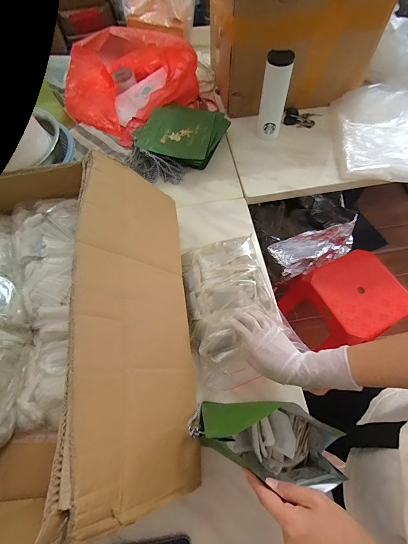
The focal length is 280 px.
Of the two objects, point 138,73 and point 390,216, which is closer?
point 138,73

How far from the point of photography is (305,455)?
0.429 m

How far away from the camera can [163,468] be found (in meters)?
0.384

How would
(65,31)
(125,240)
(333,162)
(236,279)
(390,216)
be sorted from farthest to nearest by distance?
1. (65,31)
2. (390,216)
3. (333,162)
4. (236,279)
5. (125,240)

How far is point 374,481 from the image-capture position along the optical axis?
0.362 meters

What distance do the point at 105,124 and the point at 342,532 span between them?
1.040 meters

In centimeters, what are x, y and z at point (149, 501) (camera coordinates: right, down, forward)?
(-7.0, 29.5, 35.3)

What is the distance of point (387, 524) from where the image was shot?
1.057ft

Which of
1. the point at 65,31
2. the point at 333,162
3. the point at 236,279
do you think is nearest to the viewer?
the point at 236,279

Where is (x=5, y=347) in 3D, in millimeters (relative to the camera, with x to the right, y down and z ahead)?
(-352, 135, 488)

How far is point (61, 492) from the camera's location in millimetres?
283

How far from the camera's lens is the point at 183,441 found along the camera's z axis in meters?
0.424

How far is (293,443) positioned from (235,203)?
22.12 inches

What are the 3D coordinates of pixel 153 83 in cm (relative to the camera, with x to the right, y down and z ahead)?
(-17.0, -63.2, 92.2)

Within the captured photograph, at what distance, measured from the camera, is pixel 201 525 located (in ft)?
1.472

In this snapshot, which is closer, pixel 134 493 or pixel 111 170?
pixel 134 493

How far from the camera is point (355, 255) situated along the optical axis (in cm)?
94.9

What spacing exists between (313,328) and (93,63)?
53.21 inches

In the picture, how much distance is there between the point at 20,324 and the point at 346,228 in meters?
1.014

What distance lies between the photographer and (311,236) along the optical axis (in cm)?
96.2

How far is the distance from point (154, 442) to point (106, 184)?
42.8 cm

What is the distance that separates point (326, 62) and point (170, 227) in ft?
2.345
